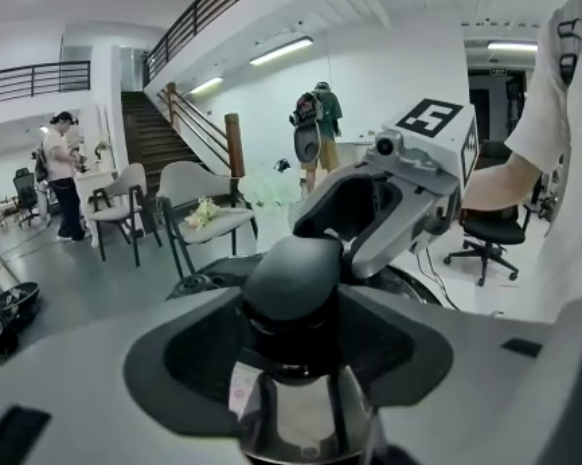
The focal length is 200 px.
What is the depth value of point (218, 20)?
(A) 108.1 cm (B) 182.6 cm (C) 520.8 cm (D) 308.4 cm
B
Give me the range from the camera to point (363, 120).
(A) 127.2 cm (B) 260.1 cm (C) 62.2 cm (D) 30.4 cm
B
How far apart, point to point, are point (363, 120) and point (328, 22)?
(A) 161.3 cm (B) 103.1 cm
A
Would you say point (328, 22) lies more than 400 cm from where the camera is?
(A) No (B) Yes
A
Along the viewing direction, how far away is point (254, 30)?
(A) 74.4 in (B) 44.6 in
A
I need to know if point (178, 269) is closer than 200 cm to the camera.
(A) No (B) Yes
B
